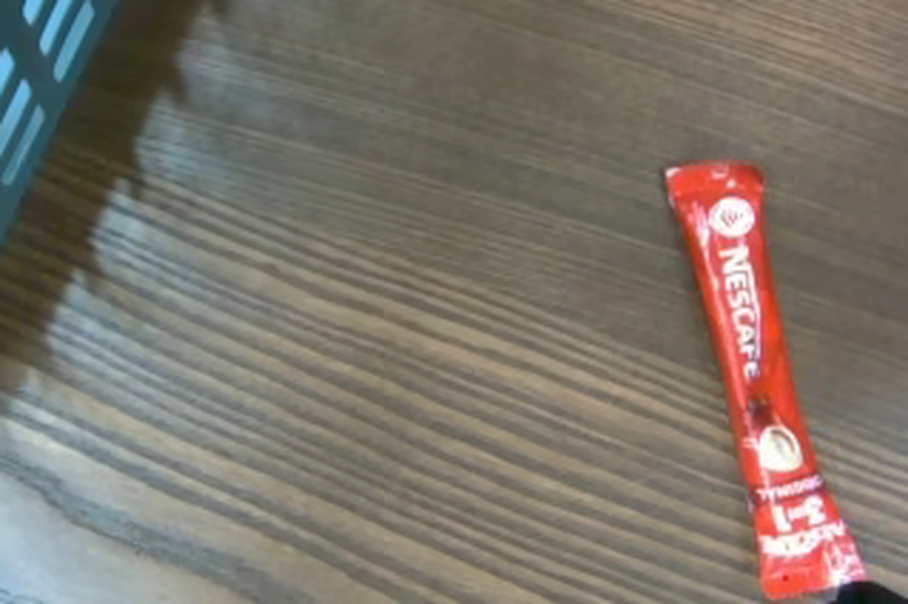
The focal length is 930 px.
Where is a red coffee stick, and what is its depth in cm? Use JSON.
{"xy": [812, 559], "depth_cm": 31.5}
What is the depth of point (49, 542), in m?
0.309
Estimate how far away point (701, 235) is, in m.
0.331
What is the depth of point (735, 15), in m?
0.350
